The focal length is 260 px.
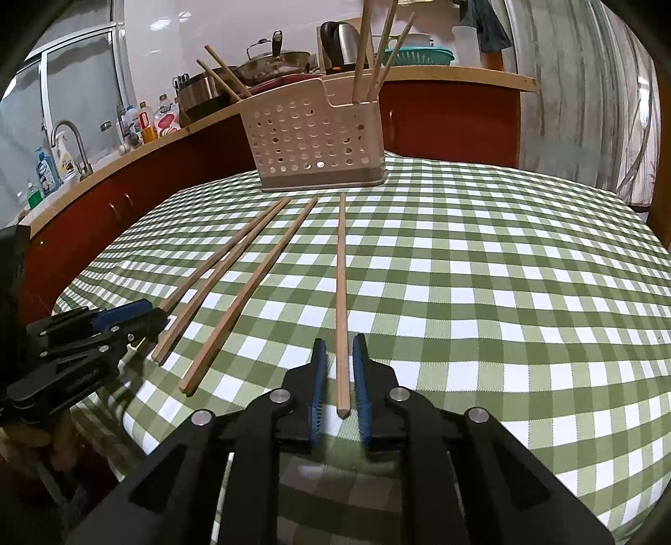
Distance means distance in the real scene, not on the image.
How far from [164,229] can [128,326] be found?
27.9cm

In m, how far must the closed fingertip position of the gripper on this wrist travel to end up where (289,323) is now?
0.04

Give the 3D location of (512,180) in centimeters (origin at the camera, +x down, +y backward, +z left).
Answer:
(-14.1, -27.2, -24.0)

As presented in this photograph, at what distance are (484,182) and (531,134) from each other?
47.95 inches

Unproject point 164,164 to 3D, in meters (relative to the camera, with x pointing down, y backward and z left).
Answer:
(-0.423, -0.695, 0.619)

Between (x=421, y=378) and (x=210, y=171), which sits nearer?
(x=421, y=378)

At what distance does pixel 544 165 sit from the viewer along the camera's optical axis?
952 mm

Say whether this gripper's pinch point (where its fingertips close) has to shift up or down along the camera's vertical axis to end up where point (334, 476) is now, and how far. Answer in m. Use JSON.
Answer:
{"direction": "down", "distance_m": 0.041}

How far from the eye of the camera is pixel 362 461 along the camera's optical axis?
0.280ft

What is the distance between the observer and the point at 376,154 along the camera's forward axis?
0.916 ft

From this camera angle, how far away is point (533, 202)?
0.725 feet

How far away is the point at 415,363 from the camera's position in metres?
0.12

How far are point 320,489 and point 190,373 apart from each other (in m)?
0.09

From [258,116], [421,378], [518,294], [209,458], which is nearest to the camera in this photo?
[209,458]

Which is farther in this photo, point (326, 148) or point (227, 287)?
point (326, 148)

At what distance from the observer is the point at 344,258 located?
0.622 ft

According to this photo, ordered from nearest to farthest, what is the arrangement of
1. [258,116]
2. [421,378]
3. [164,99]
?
[421,378], [258,116], [164,99]

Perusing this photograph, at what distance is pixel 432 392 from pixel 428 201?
20.2 centimetres

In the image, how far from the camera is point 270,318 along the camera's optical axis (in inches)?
6.12

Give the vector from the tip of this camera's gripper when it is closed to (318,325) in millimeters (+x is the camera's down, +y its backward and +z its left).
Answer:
(-12, -16, 12)

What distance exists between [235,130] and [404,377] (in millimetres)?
890

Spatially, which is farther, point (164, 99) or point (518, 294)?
point (164, 99)

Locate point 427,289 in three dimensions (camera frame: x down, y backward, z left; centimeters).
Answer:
(0.4, -15.3, -5.6)

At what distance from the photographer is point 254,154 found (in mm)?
319

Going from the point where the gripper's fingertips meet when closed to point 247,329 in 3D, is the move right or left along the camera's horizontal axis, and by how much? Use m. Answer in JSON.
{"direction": "left", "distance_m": 0.057}

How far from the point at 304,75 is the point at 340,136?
74.5cm

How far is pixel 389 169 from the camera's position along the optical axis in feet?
1.11
